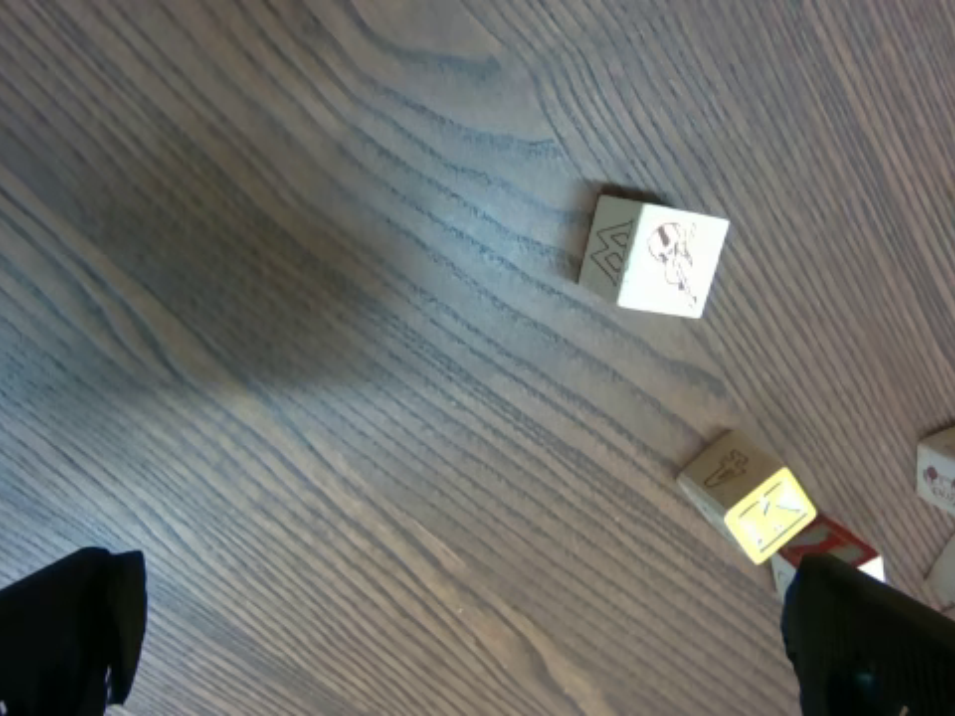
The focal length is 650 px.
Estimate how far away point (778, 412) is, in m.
0.257
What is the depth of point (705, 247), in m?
0.193
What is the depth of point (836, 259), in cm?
24.0
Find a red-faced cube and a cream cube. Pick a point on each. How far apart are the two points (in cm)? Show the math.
Red-faced cube: pixel (824, 537), depth ≈ 27.1 cm
Cream cube: pixel (651, 257), depth ≈ 19.0 cm
Gap across the image ≈ 14.6 cm
Depth gap = 27.1 - 19.0 = 8.1 cm
Distance = √(gap across the image² + depth gap²) = √(14.6² + 8.1²) = 16.7 cm
